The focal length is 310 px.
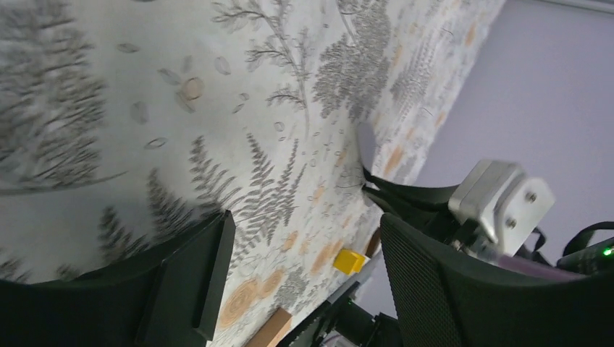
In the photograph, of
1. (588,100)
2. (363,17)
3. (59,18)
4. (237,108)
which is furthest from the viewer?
(588,100)

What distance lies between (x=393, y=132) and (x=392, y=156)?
55 millimetres

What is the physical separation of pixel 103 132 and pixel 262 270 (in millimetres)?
158

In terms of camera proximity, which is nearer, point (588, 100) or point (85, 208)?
point (85, 208)

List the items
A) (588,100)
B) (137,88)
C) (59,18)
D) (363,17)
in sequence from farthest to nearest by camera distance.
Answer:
(588,100) > (363,17) > (137,88) > (59,18)

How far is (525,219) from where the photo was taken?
0.18 metres

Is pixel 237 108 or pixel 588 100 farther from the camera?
pixel 588 100

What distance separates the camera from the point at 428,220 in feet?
0.81

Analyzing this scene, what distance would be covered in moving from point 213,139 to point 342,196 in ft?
0.66

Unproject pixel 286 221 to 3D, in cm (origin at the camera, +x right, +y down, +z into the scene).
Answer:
(-1.6, 3.1, 21.8)

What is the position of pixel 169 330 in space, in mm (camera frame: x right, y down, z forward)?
(-38, 42, 84)

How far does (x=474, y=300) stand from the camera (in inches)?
2.47

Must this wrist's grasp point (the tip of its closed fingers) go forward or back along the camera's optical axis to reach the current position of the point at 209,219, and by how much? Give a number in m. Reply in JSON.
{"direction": "back", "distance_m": 0.018}

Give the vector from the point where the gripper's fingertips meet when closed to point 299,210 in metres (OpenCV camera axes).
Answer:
(-0.005, 0.005, 0.077)

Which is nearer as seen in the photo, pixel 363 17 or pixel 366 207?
pixel 363 17

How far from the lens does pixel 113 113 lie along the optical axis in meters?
0.08

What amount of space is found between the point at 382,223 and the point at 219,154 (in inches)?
3.05

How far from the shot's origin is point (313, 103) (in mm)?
175

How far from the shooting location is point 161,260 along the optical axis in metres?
0.09

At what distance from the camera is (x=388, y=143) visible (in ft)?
1.19

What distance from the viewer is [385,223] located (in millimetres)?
135

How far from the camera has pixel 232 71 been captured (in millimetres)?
113

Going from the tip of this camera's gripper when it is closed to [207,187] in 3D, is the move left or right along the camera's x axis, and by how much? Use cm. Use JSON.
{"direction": "left", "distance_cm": 4.0}

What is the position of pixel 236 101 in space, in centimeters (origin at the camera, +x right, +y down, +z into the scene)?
(-2.8, -3.0, 12.3)

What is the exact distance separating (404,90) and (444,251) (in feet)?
0.85

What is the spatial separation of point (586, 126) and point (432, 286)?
2.759 ft

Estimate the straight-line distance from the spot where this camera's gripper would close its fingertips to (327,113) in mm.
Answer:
76
